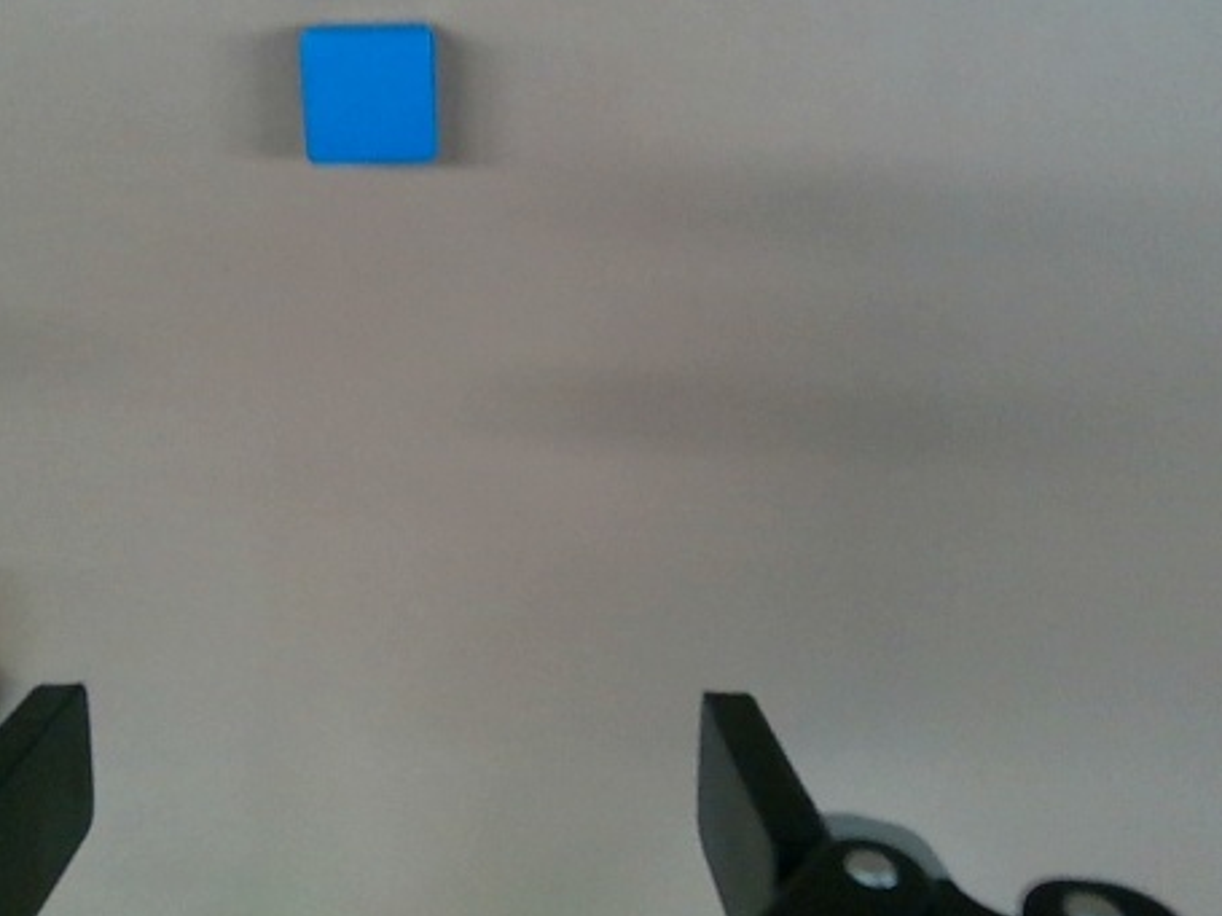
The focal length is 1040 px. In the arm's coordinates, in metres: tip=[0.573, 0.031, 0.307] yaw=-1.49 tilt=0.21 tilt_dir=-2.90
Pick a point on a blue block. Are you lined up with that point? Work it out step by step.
Blue block: at (369, 79)
Spot straight below the gripper: (417, 251)
Offset right in the picture ≈ -0.016 m
Offset up in the picture ≈ 0.079 m
Picture right, in the arm's axes = (cos(yaw), sin(yaw)) = (cos(-1.49), sin(-1.49)) = (0.081, -0.997)
Picture up, in the arm's axes = (-sin(yaw), cos(yaw)) = (0.997, 0.081)
Move = offset right × picture right + offset up × picture up = -0.016 × (0.081, -0.997) + 0.079 × (0.997, 0.081) = (0.077, 0.022) m
Goal = tip + move = (0.573, 0.031) + (0.077, 0.022) = (0.650, 0.053) m
Distance to move = √(0.077² + 0.022²) = 0.080 m
Lined up (within 0.02 m)? 0.080 ≥ 0.02, so no
